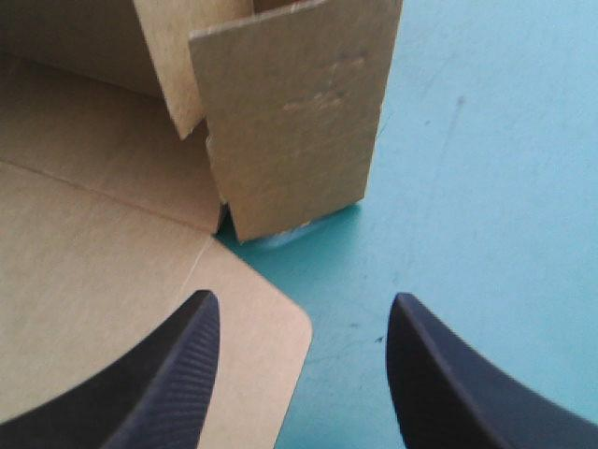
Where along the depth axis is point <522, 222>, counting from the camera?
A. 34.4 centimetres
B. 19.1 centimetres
A. 34.4 centimetres
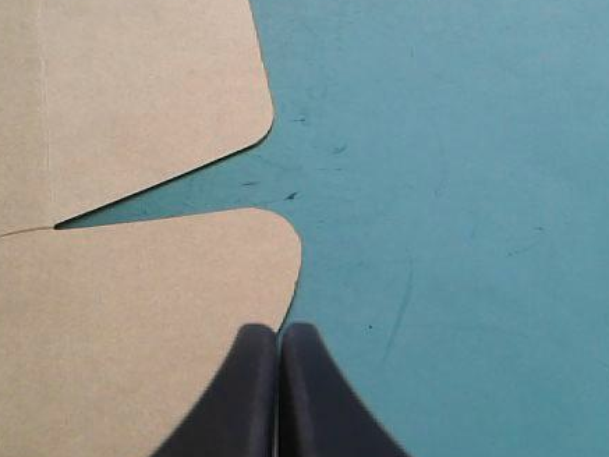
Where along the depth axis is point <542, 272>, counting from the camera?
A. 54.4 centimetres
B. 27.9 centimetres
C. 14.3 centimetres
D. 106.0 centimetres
B. 27.9 centimetres
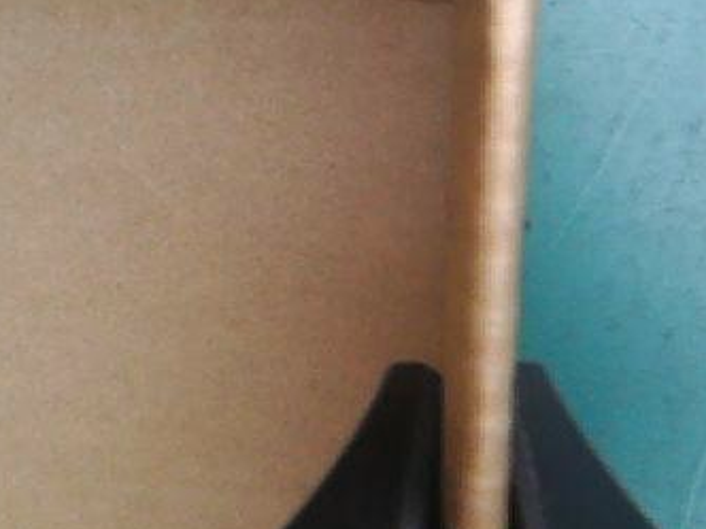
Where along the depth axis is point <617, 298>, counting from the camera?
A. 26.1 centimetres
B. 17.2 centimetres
B. 17.2 centimetres
